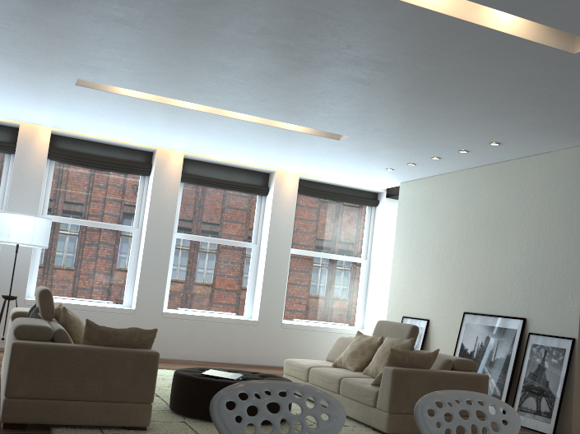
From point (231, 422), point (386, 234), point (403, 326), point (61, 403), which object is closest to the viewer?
point (231, 422)

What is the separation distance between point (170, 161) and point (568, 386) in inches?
251

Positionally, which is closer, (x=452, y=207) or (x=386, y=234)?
(x=452, y=207)

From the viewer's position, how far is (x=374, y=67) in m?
5.87

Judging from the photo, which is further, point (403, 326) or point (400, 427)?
point (403, 326)

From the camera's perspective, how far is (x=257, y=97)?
7.23m

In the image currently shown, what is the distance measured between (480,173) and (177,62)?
4.39 metres

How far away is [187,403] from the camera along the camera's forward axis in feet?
19.8

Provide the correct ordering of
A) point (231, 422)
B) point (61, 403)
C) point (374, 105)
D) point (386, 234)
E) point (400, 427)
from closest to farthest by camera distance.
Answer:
point (231, 422) → point (61, 403) → point (400, 427) → point (374, 105) → point (386, 234)

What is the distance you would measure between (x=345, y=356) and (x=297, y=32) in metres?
3.76

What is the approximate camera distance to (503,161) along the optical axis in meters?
8.70

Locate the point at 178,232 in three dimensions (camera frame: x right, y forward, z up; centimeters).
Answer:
(-169, 1119, -23)

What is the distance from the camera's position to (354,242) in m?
12.2

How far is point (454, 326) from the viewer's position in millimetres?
9160

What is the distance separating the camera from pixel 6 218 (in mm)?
8899

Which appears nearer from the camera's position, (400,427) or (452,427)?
(452,427)

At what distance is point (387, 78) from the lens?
6.11 metres

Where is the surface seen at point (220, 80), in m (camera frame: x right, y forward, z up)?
(-0.63, 6.82, 1.26)

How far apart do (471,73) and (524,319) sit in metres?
3.35

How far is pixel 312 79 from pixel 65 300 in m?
5.82

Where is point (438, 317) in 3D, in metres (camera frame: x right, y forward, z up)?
(1.96, 9.55, -1.34)

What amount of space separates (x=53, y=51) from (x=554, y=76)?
14.0ft

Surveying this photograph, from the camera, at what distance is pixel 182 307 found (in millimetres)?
11107
